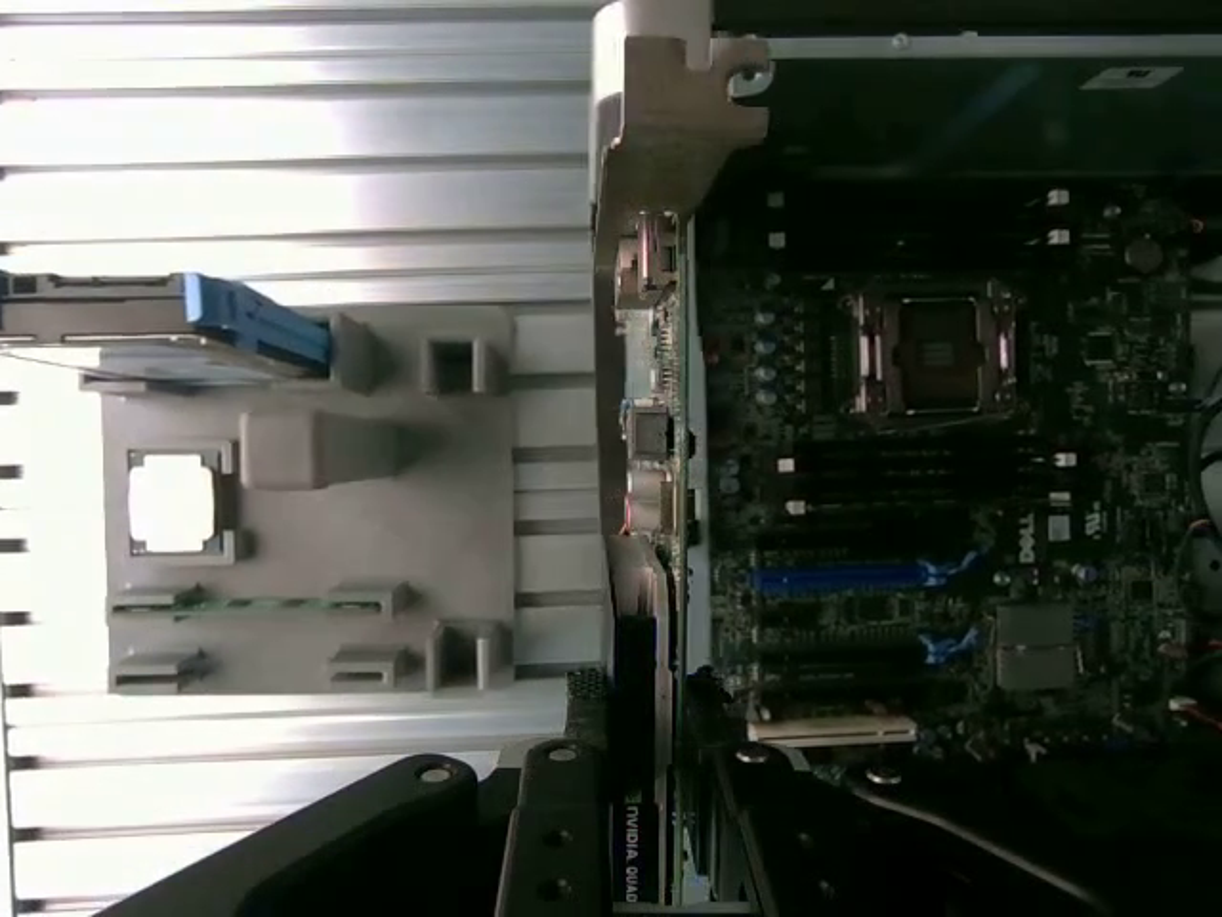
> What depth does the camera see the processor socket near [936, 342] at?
39.6 centimeters
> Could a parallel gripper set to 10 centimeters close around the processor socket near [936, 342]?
yes
